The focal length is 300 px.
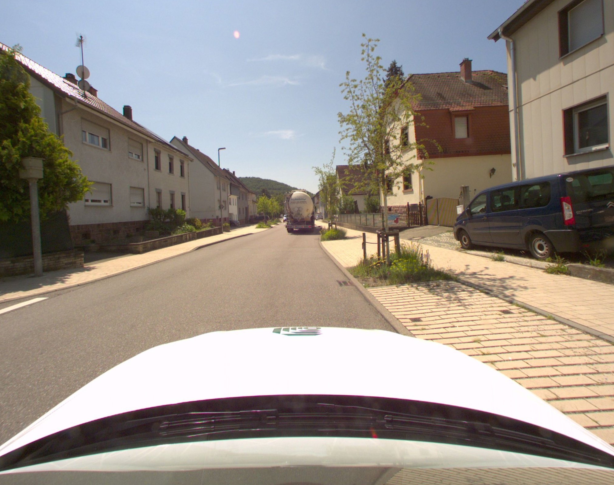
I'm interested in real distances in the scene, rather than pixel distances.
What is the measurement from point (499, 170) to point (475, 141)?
7.52 feet

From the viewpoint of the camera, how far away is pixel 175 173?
2495 centimetres

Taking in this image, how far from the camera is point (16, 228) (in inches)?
317

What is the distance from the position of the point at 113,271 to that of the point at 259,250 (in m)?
6.69

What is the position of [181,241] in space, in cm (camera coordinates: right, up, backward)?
(-788, 8, -1816)

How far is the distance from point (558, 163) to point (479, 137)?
397 inches

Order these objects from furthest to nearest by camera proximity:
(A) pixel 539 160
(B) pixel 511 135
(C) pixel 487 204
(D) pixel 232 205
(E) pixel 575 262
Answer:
(D) pixel 232 205 → (B) pixel 511 135 → (A) pixel 539 160 → (C) pixel 487 204 → (E) pixel 575 262

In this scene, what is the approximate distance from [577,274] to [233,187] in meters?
46.1

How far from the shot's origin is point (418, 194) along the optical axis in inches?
750

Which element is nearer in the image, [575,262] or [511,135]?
[575,262]

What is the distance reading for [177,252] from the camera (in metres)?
13.8

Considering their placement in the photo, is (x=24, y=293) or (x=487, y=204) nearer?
(x=24, y=293)

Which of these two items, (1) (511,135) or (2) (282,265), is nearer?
(2) (282,265)

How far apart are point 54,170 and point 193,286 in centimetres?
629

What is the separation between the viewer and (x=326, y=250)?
45.1ft

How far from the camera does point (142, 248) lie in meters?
13.4

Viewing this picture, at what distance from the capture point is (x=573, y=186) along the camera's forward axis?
20.4 ft

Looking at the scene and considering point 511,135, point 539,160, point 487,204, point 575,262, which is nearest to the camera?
point 575,262

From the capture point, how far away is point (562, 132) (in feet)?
28.8

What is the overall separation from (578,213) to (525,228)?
3.65 ft

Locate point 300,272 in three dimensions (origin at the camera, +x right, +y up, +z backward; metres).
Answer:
(-0.22, -0.80, -8.42)

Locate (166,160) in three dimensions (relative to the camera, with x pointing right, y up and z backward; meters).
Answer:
(-11.52, 6.63, -23.09)

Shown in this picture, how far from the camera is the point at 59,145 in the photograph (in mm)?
8441
